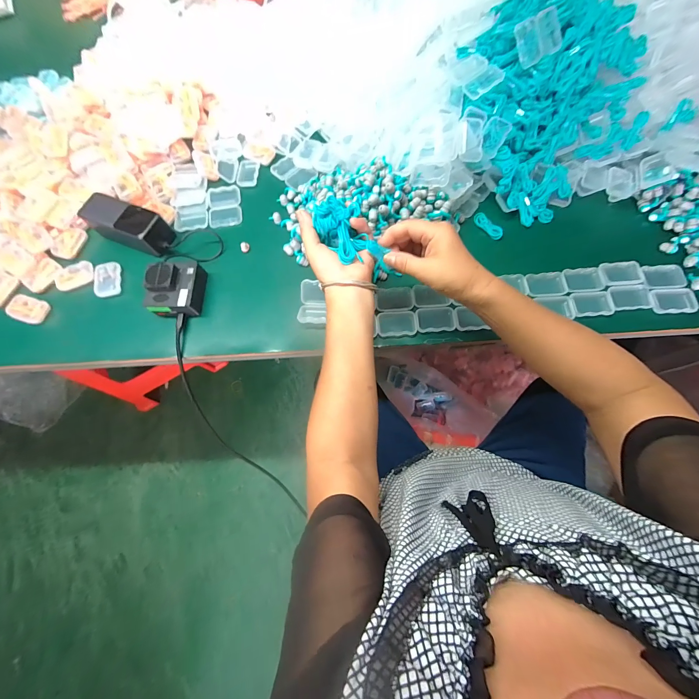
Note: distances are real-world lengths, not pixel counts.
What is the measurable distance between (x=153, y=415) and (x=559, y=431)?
1.24 metres

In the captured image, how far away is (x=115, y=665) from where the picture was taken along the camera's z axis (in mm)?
932

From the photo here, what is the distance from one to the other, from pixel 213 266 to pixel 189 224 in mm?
99

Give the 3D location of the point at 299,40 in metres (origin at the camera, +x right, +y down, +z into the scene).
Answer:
(-0.097, -0.604, 0.586)

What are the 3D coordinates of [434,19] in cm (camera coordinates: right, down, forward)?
(15.1, -58.2, 52.9)

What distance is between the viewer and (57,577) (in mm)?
1023

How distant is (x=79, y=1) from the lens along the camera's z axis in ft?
2.36

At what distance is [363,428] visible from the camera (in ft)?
1.06

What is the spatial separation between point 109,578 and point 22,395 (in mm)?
719

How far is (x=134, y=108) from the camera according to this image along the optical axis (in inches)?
21.76

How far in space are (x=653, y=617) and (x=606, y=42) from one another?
76.3 centimetres

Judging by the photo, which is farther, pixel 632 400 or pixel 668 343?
pixel 668 343

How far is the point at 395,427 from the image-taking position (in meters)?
0.60

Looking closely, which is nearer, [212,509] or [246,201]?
[246,201]

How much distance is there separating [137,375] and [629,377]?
122.3 cm

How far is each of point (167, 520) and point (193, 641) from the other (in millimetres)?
359

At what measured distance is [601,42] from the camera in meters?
0.47

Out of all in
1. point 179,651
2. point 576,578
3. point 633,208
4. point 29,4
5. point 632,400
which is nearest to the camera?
point 576,578

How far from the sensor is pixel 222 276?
0.48 meters

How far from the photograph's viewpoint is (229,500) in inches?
41.43

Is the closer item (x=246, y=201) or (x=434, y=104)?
(x=434, y=104)

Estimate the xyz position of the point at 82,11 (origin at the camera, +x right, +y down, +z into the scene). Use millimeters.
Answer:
(-639, -811, 720)

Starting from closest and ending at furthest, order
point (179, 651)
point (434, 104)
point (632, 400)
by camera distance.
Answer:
1. point (632, 400)
2. point (434, 104)
3. point (179, 651)
